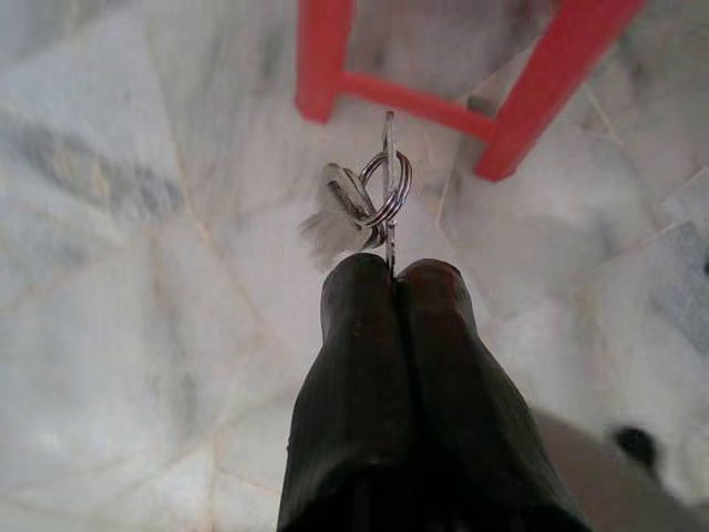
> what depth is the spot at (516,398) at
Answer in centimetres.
Looks like 6.4 centimetres.
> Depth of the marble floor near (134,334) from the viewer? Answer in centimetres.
62.6 centimetres or so.
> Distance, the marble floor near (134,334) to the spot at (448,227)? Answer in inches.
18.7 inches
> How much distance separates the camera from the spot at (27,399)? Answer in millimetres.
611 millimetres, roughly.
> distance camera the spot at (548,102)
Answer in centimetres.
About 45.2 centimetres.
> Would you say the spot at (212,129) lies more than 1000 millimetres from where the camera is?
no
